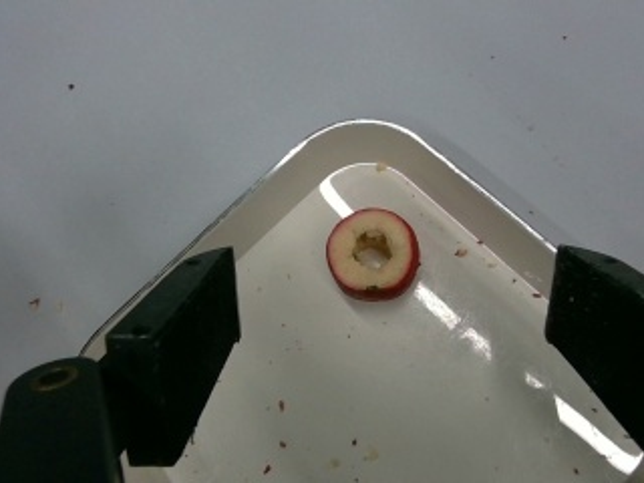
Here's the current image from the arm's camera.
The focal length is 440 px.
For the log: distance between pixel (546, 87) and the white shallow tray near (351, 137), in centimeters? 7.7
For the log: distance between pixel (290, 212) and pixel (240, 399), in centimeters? 6.8
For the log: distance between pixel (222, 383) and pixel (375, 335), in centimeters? 5.5
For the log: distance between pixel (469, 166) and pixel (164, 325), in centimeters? 12.4
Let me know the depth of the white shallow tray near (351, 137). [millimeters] 155
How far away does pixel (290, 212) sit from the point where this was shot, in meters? 0.165
